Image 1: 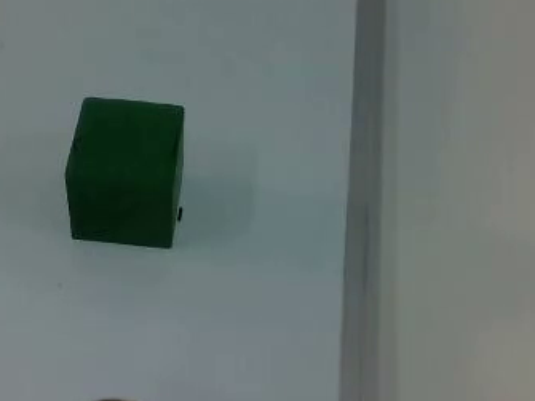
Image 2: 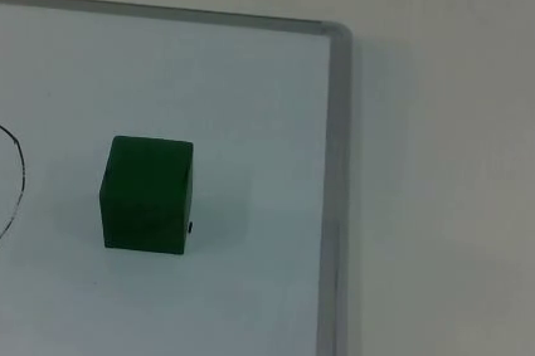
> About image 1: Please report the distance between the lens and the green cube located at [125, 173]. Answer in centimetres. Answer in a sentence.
The green cube located at [125, 173] sits 43.1 cm from the camera.
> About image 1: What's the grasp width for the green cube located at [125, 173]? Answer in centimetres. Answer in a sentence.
The green cube located at [125, 173] is approximately 5.1 cm in width.
